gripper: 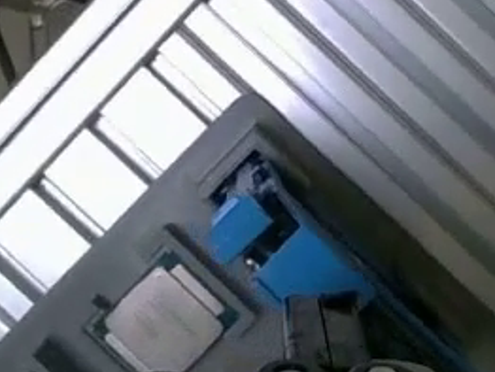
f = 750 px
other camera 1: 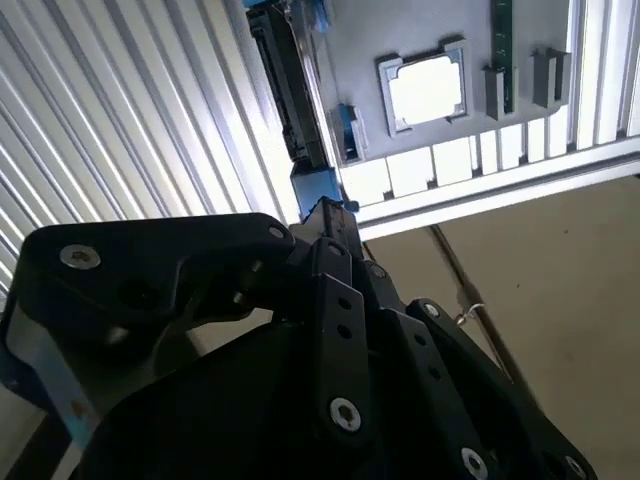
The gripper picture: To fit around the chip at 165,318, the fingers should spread 4.5 centimetres.
